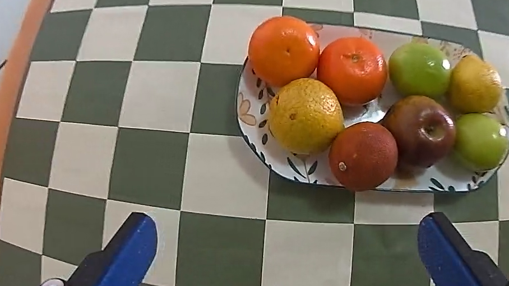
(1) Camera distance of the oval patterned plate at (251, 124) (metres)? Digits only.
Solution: 0.297
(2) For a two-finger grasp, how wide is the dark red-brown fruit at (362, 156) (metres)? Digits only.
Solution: 0.053
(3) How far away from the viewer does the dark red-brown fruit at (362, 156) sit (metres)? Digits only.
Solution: 0.242
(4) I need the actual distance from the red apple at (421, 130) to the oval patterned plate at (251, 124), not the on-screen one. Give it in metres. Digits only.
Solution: 0.142
